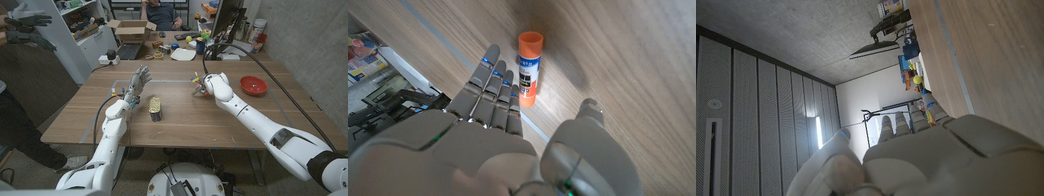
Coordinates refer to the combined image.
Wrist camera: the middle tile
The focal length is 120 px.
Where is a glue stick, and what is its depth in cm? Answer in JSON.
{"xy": [529, 68], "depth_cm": 13.8}
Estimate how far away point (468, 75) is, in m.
0.270
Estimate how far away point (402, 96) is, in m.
0.529
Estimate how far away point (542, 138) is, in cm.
30.3
